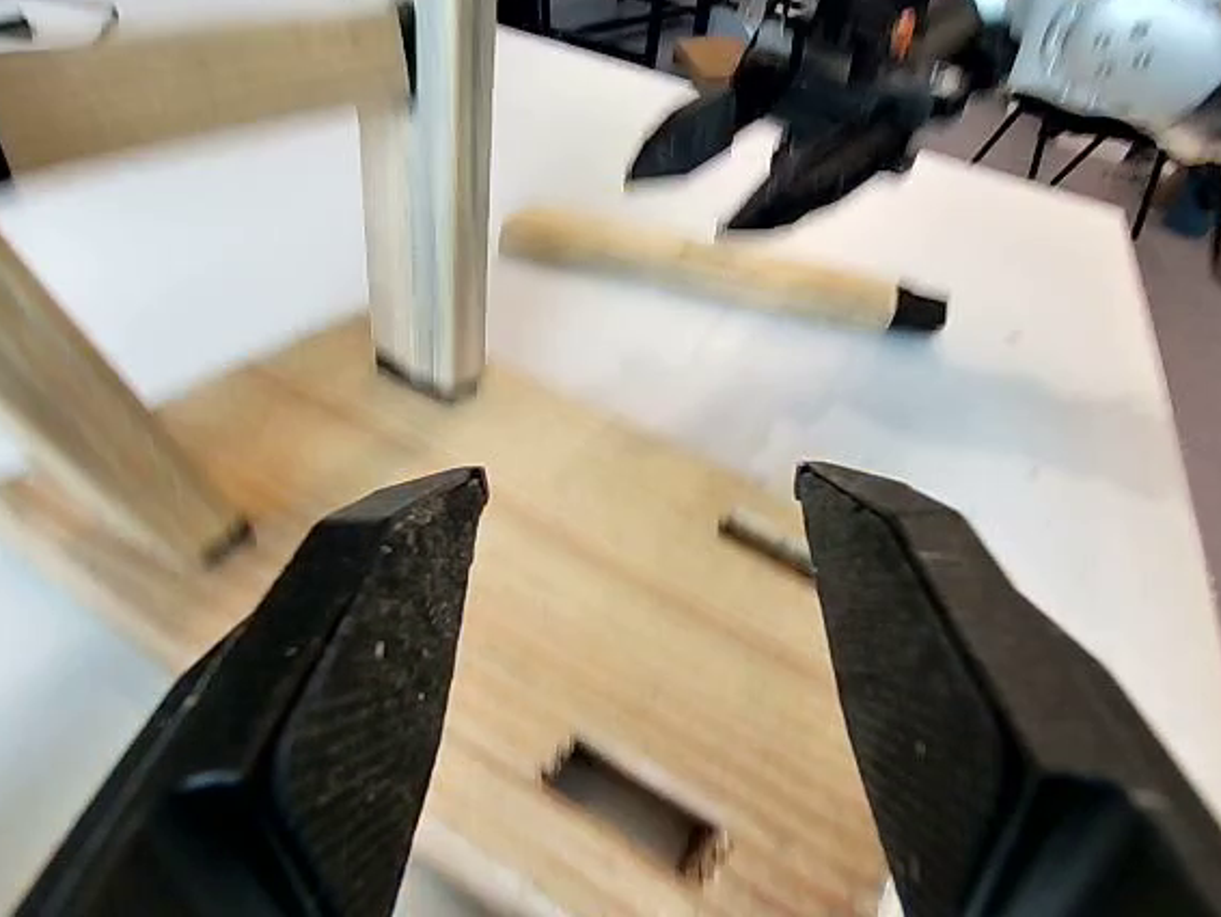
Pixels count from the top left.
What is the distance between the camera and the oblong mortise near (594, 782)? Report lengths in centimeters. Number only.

14.7

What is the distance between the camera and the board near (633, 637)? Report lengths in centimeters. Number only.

17.1

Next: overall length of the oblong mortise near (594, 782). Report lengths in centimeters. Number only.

4.0

